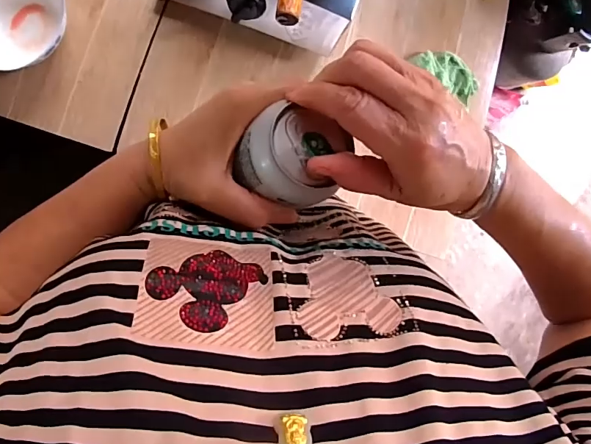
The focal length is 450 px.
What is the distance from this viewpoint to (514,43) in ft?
3.082

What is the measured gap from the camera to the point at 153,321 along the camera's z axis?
186 mm

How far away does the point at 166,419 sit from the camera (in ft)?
0.494

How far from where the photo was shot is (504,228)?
279 millimetres

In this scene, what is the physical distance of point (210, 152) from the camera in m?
0.272

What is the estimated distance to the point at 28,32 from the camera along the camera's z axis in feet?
1.968

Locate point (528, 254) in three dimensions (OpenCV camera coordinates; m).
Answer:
(0.166, 0.025, 0.291)

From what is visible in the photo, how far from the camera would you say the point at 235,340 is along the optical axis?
19.1 centimetres

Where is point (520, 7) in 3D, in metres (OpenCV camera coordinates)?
(0.540, -0.486, 0.879)

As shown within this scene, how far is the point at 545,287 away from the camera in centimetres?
31.5

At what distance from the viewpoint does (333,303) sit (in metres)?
0.216
